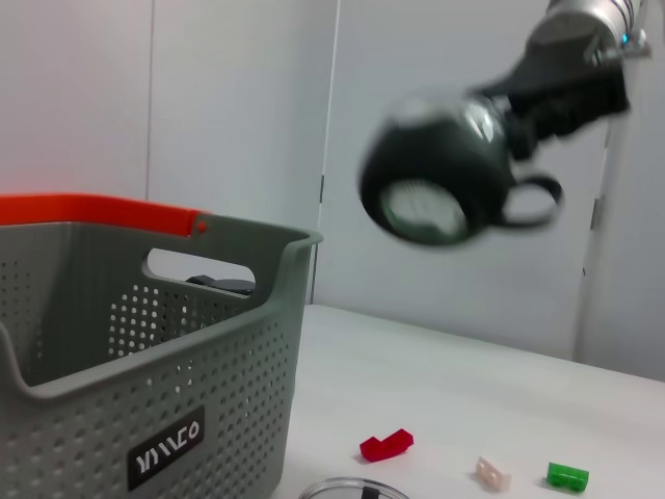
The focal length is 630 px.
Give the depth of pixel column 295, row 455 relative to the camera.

About 53.5 cm.

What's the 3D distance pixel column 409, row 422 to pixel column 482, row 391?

Looks like 13.7 cm.

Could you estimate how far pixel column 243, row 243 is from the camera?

Estimated at 50.4 cm.

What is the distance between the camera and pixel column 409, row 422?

Roughly 62.1 cm from the viewpoint.

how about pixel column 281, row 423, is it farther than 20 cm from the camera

yes

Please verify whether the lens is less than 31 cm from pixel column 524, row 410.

no

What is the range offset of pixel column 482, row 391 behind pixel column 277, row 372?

Around 29.0 cm, I think.

